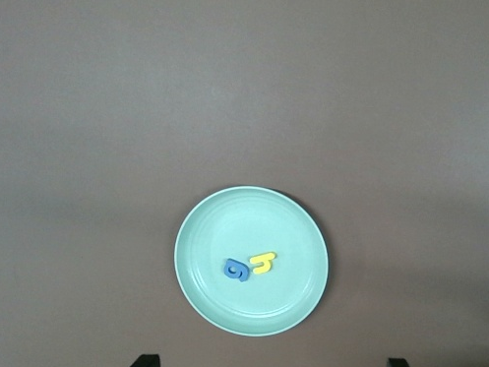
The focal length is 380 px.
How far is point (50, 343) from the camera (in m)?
0.571
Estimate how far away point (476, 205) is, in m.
0.471
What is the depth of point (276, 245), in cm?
49.9
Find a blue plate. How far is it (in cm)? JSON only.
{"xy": [243, 222], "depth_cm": 49.7}
